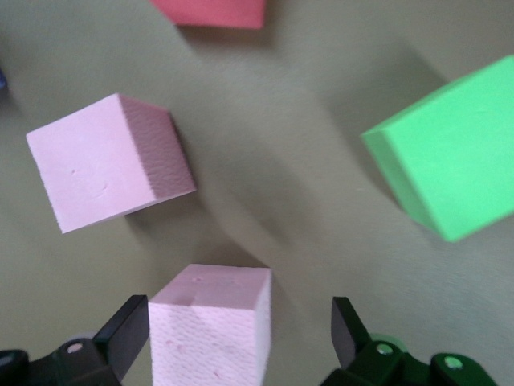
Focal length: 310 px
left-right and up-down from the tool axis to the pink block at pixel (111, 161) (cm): 6.9 left / 8.1 up
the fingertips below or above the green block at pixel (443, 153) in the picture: below
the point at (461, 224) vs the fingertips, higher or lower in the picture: higher
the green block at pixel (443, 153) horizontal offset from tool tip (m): 0.094 right
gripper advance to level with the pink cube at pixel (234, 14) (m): 0.032
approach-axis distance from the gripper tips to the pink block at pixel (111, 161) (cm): 0.9
